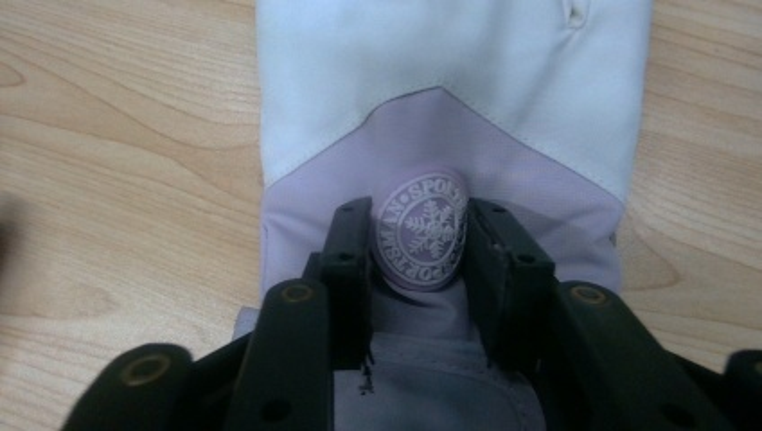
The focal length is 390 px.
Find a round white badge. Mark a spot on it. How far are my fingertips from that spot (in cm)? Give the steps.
Where the fingertips would meet: pixel (411, 237), depth ~ 11.2 cm
Round white badge: pixel (423, 227), depth ~ 9.2 cm
Forward = object depth - fingertip depth = 9.2 - 11.2 = -2.0 cm
Right of the fingertips ~ 0.1 cm
Down from the fingertips ~ -0.4 cm
Total distance = sqrt(forward**2 + right**2 + down**2) = sqrt((-2.0)**2 + 0.1**2 + (-0.4)**2) = 2.0 cm
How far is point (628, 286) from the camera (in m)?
0.11
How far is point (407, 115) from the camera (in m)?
0.10
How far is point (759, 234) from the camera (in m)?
0.12
